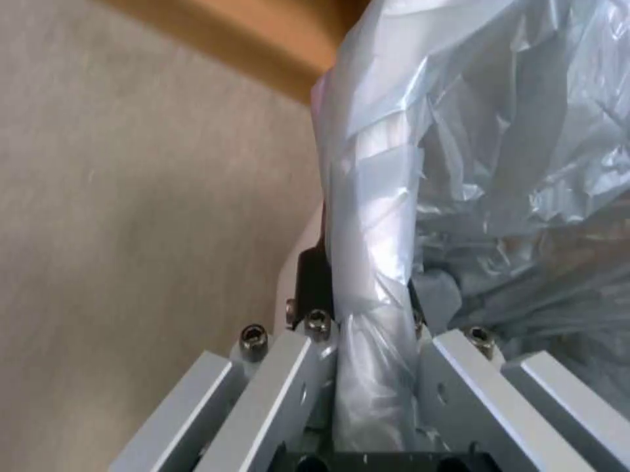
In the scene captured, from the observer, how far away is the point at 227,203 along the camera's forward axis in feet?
1.263

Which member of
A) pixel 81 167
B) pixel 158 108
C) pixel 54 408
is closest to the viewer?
pixel 54 408

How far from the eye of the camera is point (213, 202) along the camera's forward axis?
0.378 metres

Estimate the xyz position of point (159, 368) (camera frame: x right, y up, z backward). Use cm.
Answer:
(-14.5, -9.3, -29.5)

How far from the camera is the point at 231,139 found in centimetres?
41.6

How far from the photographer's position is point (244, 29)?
396mm

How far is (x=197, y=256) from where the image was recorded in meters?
0.348

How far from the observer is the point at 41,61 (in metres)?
0.345

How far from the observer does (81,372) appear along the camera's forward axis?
27.1cm

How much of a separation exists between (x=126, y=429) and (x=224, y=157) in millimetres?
243

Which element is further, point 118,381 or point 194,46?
point 194,46

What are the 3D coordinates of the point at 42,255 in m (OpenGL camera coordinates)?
(-0.250, -0.014, -0.290)

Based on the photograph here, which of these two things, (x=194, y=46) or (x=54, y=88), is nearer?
(x=54, y=88)

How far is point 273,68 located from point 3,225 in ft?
1.049

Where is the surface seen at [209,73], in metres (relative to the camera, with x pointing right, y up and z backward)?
(-0.144, 0.164, -0.430)

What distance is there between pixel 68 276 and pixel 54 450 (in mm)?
110

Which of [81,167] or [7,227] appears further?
[81,167]

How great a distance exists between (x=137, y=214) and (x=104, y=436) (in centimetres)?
16.2

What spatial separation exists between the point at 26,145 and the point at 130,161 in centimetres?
9.1

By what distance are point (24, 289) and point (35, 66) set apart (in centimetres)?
19.0

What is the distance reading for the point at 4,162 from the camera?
30.3 cm

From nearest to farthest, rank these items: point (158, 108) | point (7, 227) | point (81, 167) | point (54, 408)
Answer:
point (54, 408), point (7, 227), point (81, 167), point (158, 108)

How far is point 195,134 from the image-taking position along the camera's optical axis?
0.396m
